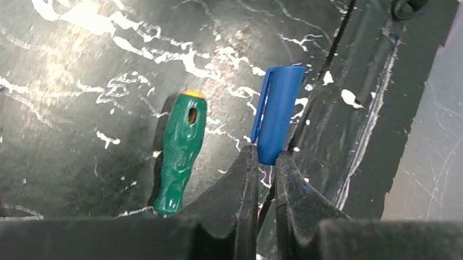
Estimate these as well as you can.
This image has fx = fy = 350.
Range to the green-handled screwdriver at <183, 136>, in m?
It's 0.240 m away.

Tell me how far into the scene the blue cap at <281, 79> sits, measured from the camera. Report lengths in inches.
It's about 5.4 in away.

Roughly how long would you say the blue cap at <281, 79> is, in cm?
Around 3.9 cm, longest side.

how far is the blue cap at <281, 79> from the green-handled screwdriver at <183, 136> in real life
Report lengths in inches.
Close to 4.9 in.

